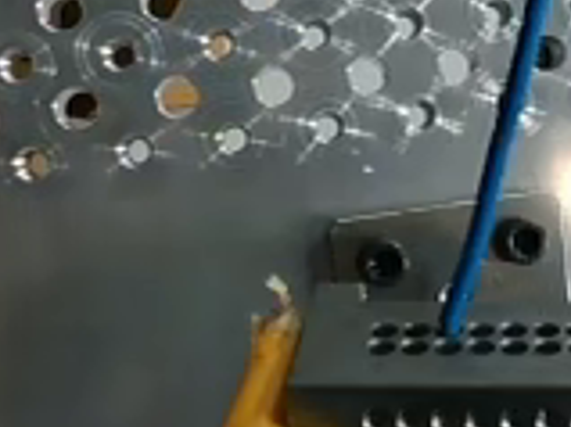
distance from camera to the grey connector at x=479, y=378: 11 cm
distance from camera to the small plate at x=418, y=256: 23 cm
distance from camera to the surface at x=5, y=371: 23 cm
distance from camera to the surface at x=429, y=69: 23 cm
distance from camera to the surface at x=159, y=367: 23 cm
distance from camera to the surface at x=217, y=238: 23 cm
